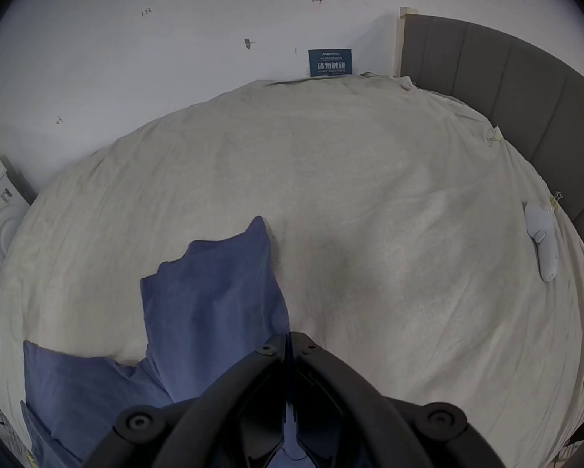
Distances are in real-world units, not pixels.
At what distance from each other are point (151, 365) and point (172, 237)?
156 millimetres

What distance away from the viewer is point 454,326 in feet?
0.480

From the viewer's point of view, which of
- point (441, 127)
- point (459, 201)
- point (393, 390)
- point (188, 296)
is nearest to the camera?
point (393, 390)

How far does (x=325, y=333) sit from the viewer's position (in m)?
0.162

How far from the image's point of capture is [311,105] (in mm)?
430

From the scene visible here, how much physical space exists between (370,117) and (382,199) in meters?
0.239

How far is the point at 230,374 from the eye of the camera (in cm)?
6.5

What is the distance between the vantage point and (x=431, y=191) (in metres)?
0.233

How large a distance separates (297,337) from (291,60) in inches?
35.56

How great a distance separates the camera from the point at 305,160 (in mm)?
295

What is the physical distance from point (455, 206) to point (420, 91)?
444 millimetres

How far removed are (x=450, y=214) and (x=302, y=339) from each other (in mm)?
235

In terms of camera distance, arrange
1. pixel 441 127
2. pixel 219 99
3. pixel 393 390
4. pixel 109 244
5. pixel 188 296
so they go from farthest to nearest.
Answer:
pixel 219 99, pixel 441 127, pixel 109 244, pixel 188 296, pixel 393 390

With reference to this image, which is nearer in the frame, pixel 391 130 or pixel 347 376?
pixel 347 376

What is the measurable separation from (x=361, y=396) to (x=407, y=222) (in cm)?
20.3

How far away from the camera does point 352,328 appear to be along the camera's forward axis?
0.531ft

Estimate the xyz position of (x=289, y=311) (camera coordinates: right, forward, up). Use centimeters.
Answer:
(-0.2, 17.6, -6.8)

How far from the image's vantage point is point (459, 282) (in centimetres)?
16.8

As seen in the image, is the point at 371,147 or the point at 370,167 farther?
the point at 371,147

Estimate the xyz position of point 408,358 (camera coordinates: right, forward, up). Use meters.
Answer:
(0.099, 0.141, -0.105)

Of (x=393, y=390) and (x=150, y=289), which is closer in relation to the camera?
(x=393, y=390)

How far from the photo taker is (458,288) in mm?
165

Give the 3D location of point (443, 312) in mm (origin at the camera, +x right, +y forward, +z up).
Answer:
(142, 156, -72)
